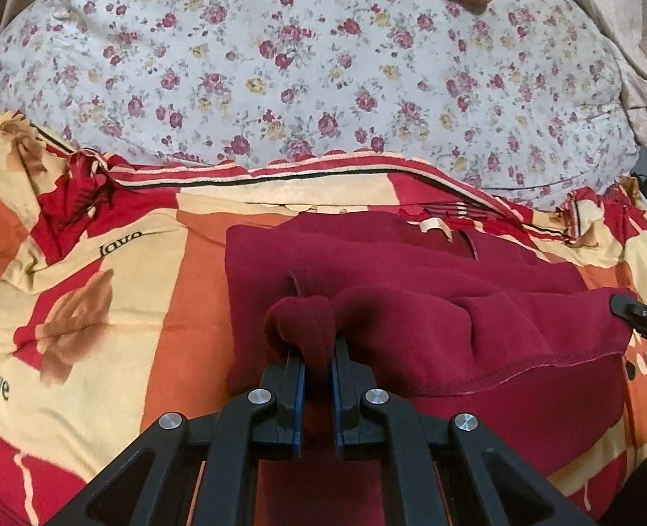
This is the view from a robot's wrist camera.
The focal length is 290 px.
The camera sees the surface at x=340, y=197 at a depth of 34 cm.
The depth of the surface at x=111, y=272 is 21 cm.
As for the surface at x=196, y=474 and the surface at x=126, y=358, the farther away is the surface at x=126, y=358.
The surface at x=227, y=205 appears at a camera distance of 31 cm.
Along the camera's viewing axis, the surface at x=171, y=399 is 16 cm out.
The surface at x=96, y=404 sits 14 cm from the camera.
